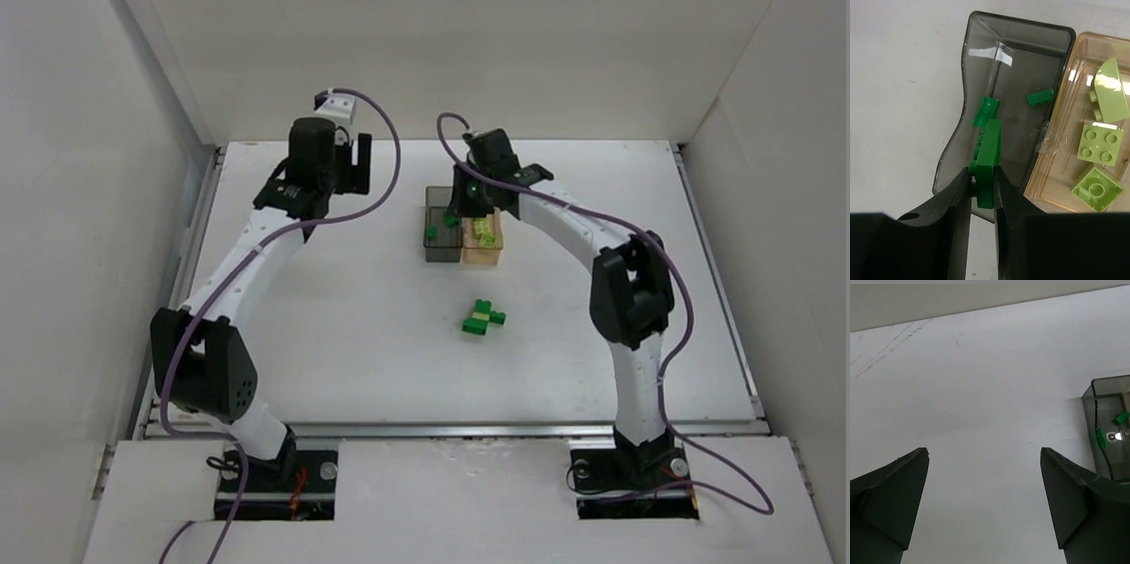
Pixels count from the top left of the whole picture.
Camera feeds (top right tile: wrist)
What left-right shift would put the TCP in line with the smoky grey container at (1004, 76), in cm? Right by 2.0 cm.
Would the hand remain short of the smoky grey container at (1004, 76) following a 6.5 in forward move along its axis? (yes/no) No.
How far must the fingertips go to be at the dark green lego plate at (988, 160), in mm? 22 mm.
